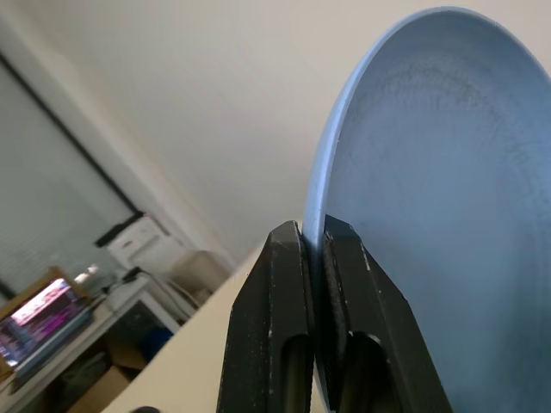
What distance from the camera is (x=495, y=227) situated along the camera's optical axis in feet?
0.55

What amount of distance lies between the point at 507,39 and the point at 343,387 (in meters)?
0.16

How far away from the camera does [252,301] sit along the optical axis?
2.62 inches

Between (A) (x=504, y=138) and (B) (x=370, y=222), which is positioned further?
(A) (x=504, y=138)

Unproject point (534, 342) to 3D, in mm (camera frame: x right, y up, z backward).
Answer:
(119, -62, -153)

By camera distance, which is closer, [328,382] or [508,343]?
[328,382]

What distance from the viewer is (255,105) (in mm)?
854

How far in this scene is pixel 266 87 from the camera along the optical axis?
0.80 metres

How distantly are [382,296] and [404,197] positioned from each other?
0.08 metres

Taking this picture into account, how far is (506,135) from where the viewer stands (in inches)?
6.64

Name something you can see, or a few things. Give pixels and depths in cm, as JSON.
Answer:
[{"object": "blue plate", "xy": [430, 214], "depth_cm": 14.1}]

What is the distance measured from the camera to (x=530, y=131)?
16.9 cm

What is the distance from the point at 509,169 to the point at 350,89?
0.424 ft

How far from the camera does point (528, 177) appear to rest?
172mm

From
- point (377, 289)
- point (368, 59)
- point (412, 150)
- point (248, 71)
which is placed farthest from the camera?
point (248, 71)

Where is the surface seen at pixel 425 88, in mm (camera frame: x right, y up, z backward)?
(65, 50, -141)

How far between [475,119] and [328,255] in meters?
0.13

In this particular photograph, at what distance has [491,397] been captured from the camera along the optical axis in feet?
0.46
